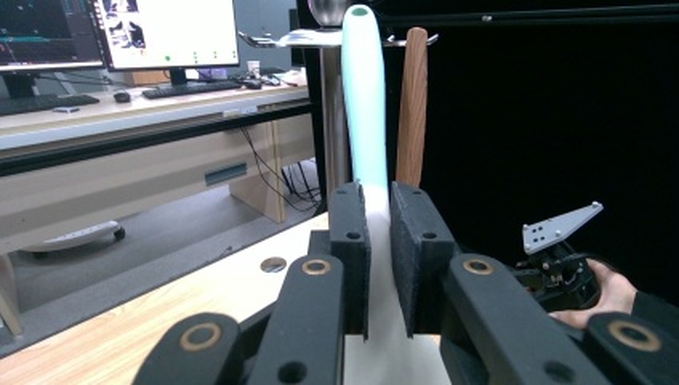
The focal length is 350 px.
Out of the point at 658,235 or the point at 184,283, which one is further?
the point at 658,235

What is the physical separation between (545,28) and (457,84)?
0.308 m

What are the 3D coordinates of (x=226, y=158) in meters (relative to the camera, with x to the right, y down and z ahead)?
(-0.513, -0.155, 1.592)

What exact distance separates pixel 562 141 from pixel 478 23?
44.9 centimetres

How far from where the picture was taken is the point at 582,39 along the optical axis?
929mm

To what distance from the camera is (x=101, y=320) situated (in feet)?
1.708

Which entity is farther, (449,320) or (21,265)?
(21,265)

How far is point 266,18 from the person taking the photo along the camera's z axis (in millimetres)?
3335

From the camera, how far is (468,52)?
1.165 m

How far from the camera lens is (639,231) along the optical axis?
3.163 ft

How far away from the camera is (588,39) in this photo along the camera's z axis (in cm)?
92.0

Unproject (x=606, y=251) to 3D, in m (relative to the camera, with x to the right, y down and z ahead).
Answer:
(0.806, 0.178, 1.034)

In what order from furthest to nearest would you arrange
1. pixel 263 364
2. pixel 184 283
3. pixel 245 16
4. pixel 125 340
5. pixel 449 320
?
pixel 245 16
pixel 184 283
pixel 125 340
pixel 449 320
pixel 263 364

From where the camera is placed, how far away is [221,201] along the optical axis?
215.8cm

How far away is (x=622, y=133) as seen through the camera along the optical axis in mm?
930

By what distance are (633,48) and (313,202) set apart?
1.528 meters

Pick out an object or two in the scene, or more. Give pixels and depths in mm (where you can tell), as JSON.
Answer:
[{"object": "teal handle", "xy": [364, 103]}, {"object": "wooden handle", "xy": [413, 103], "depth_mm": 224}]

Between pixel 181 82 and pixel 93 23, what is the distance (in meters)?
0.407
